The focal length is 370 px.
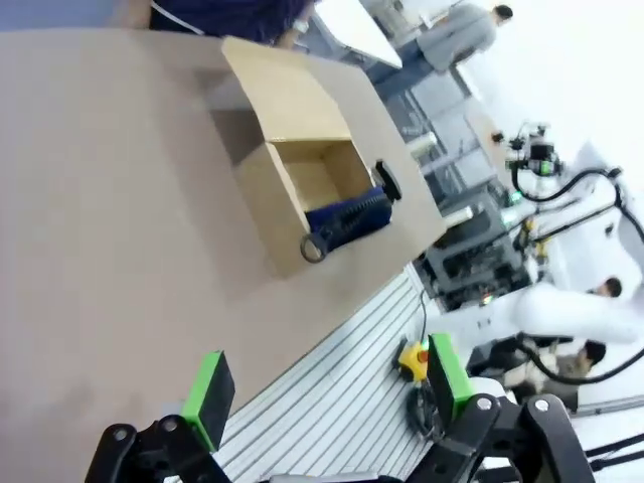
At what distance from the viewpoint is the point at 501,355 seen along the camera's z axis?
2346mm

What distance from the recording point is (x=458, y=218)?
1487 millimetres

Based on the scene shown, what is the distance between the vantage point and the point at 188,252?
1.453 ft

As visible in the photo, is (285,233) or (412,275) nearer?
(285,233)

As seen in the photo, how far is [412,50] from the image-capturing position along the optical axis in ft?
8.849

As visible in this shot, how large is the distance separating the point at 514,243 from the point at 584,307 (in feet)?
5.952

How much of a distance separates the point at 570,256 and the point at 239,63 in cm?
278.0

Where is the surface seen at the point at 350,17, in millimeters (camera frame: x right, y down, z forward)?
(110, -921, 1263)

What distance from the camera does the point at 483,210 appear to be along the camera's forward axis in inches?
95.47

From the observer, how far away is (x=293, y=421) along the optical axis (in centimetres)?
61.8

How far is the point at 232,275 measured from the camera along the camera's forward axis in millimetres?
481

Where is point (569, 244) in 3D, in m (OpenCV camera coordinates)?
(1.907, -0.022, 2.387)

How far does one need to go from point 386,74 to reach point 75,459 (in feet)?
10.732

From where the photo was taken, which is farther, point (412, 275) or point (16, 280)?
point (412, 275)

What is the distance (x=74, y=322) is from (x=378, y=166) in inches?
27.20

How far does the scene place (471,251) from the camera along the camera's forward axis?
8.748 ft

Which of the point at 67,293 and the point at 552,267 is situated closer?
the point at 67,293
